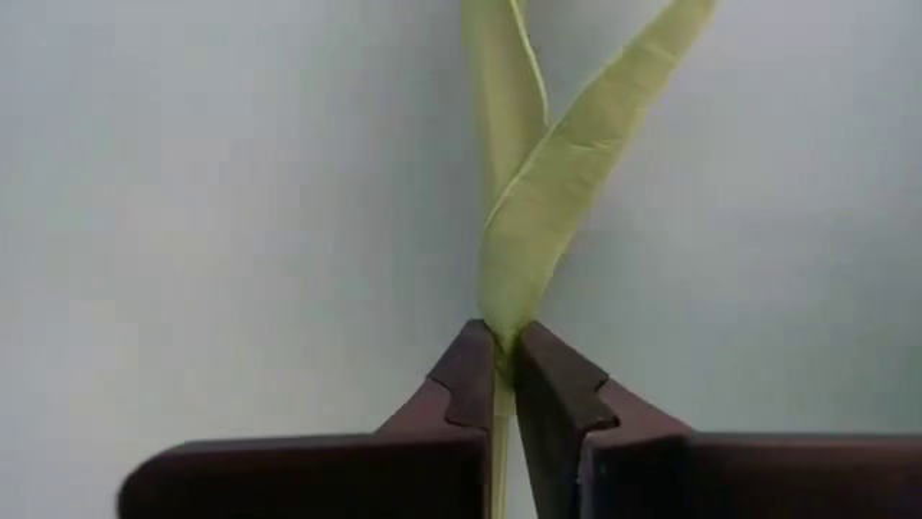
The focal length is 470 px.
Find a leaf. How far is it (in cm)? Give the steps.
Position in the image: (552, 189)
Opposite edges: (545, 137), (609, 174)
Apparent span = √((609 − 545)² + (174 − 137)²) = 74 px
True span ≈ 1.7 cm
Distance = focal length × true span / apparent span = 470 × 1.7 / 74 = 10.8 cm
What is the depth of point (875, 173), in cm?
10.2
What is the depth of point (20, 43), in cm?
11.7
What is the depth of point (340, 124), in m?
0.113
